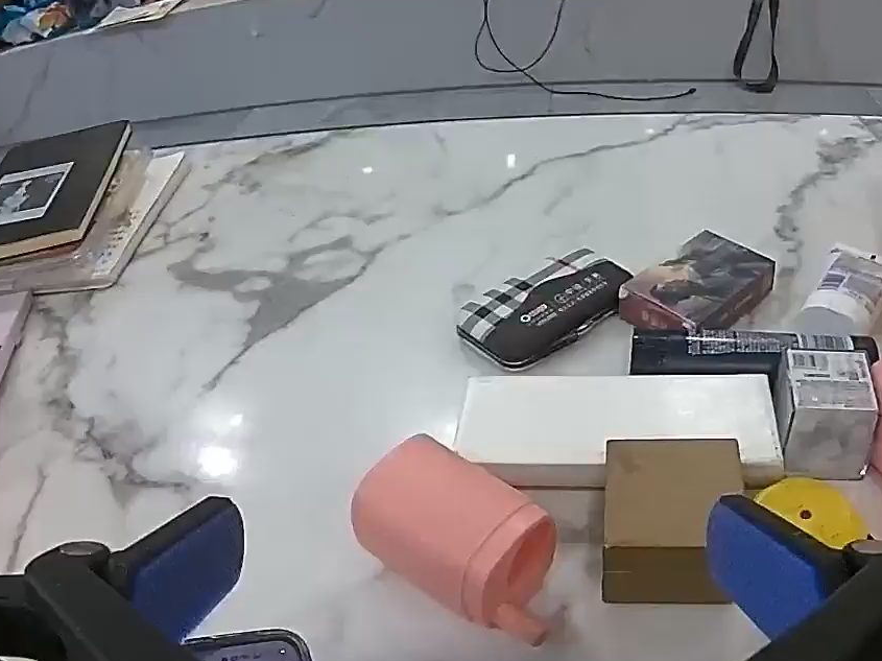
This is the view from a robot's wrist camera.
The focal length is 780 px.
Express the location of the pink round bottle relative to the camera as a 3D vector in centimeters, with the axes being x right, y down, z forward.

-1.0, 8.0, 29.8

